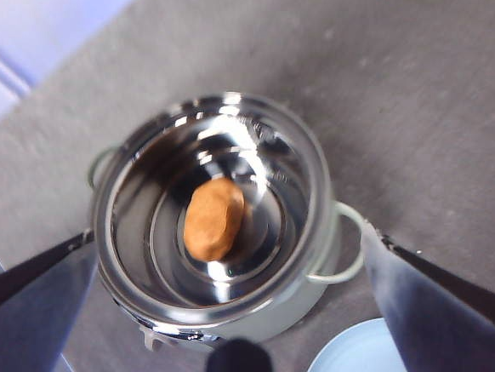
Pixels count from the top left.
> Check: the orange-brown potato lies to the left of the end effector?
yep
> Check: the plate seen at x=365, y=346 lies to the left of the end effector?
nope
> State the up/down offset of the plate from the gripper's pointing line in the gripper's own frame. (Unit: cm) Use signs: + is up.
-22.5
> Quick check: fingertips to the orange-brown potato, along the approach axis, how far, in cm?
22.7
> I'd like the distance from the camera to the plate. (Unit: cm)
37.3
